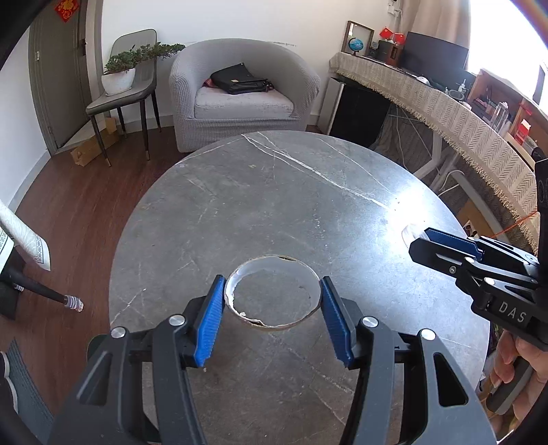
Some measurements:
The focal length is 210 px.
Operator: Find the depth of the surface at <420, 91>. A rough figure will do. Spell it out.
Robot: Six hundred thirty-one millimetres.
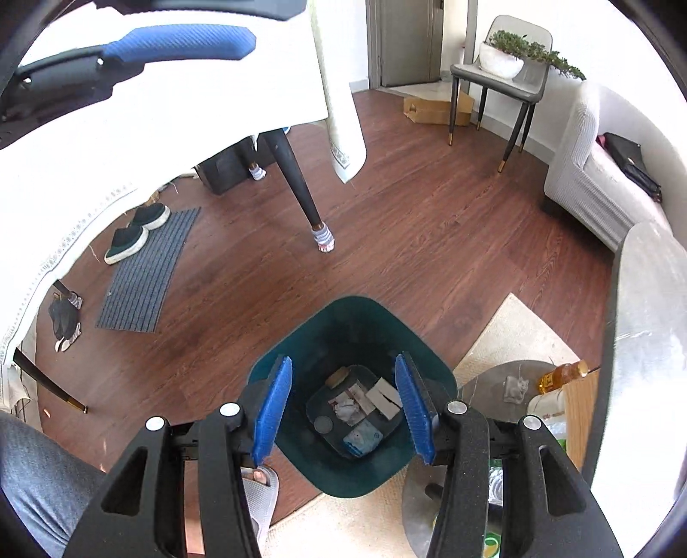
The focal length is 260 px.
Operator: Find the depth of the surface at <237, 304>. A rough figure will do. Spell it out.
Robot: Seven hundred five millimetres.
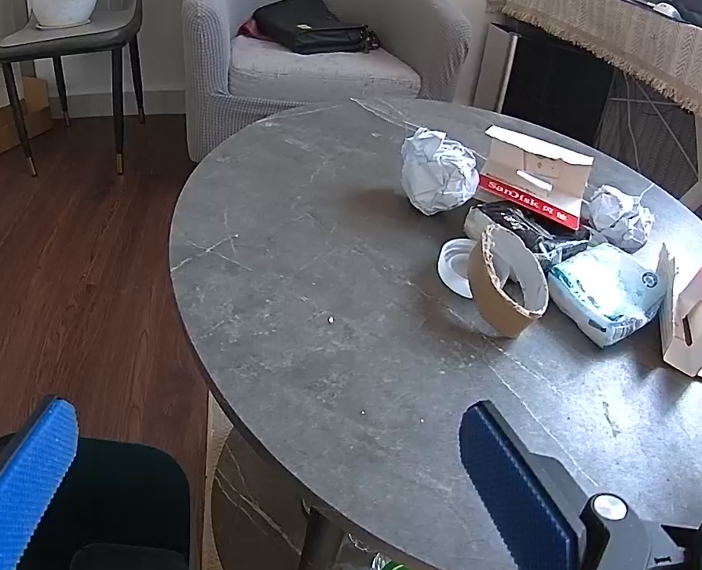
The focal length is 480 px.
Operator: Find the depth of the surface at <433, 192>. A rough figure will do. Spell it out.
Robot: Two hundred ninety-five millimetres.
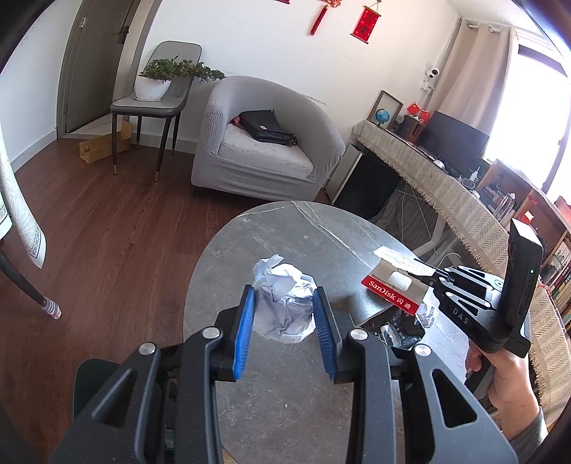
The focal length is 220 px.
Operator: Find the depth of the surface at <316, 350>. A rough figure will do. Spell it out.
Robot: One hundred ninety-two millimetres.
